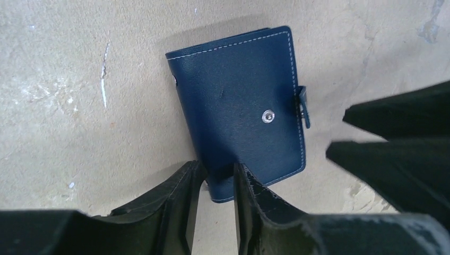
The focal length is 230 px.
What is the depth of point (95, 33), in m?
0.12
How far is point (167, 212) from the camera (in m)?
0.07
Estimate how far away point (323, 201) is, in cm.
22.7
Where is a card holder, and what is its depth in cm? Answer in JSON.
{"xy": [242, 95], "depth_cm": 14.4}
